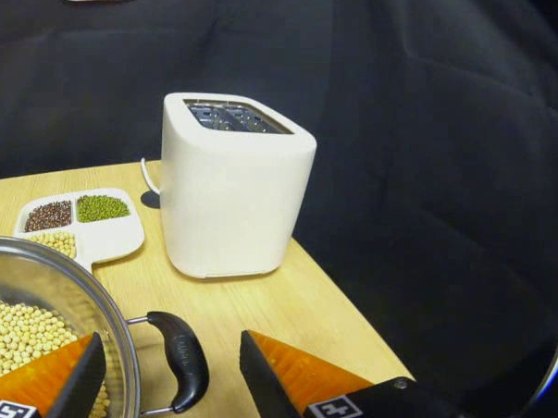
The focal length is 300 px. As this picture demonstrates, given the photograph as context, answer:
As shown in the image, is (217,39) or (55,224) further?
(217,39)

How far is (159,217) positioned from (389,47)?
62.2 cm

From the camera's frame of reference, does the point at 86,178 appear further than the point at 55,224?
Yes

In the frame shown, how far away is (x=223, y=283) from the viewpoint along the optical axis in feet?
0.933

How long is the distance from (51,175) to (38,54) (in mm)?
268

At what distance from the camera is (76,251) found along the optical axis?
24.7 centimetres

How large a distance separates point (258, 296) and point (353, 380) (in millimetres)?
191

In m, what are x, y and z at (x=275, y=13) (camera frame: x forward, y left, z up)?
(0.555, -0.044, 0.503)

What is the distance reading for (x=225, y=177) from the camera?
223 mm

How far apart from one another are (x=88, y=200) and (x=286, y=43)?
58.4 cm

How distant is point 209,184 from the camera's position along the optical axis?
22.4 cm

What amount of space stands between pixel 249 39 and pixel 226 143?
513mm

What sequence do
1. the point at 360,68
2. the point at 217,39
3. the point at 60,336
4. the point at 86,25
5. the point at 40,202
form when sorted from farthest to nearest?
1. the point at 360,68
2. the point at 217,39
3. the point at 86,25
4. the point at 40,202
5. the point at 60,336

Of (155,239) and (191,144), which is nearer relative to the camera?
(191,144)

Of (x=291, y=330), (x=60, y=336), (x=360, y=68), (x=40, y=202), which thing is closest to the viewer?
(x=60, y=336)

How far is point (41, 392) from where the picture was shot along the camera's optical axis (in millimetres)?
61

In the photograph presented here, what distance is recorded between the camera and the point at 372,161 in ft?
2.123

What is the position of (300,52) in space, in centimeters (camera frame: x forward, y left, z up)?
(62.7, -8.6, 41.5)

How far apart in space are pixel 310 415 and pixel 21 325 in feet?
0.721

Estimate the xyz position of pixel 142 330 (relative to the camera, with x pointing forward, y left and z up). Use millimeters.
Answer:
(208, 105, -117)

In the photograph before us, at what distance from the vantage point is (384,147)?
621mm

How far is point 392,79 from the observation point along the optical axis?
562mm

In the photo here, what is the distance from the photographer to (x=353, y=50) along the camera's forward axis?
23.42 inches
